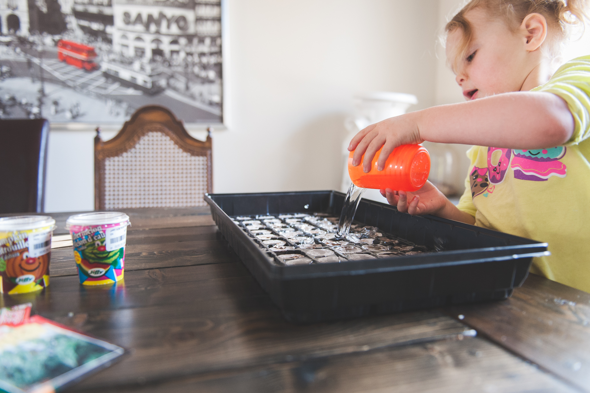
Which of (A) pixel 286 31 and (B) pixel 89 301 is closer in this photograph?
(B) pixel 89 301

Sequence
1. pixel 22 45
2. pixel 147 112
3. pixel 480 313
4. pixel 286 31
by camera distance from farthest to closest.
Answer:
pixel 286 31 → pixel 22 45 → pixel 147 112 → pixel 480 313

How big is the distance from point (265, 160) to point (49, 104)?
4.07ft

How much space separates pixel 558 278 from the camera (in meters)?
0.76

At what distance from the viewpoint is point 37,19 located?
197cm

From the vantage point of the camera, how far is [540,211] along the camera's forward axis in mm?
787

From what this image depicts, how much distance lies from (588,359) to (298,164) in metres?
2.16

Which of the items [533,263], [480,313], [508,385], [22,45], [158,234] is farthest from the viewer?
[22,45]

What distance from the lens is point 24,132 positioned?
59.2 inches

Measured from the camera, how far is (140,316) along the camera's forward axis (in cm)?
44

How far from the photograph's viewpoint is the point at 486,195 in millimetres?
927

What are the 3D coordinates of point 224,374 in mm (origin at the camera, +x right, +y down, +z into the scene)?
(-63, 159, 332)

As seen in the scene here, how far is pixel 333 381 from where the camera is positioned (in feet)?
1.06

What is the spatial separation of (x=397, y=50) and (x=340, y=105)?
0.59m

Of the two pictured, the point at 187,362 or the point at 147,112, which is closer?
the point at 187,362

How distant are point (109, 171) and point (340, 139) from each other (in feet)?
4.88

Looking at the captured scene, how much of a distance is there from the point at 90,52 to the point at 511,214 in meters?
2.19

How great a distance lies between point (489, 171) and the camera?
0.95 meters

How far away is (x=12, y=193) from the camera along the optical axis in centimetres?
146

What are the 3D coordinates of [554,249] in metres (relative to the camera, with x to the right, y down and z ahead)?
(0.54, 0.11, 0.77)

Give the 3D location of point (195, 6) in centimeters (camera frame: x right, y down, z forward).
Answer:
(-58, -110, 216)

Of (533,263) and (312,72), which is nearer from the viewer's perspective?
(533,263)

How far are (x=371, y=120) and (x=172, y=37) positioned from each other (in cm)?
127
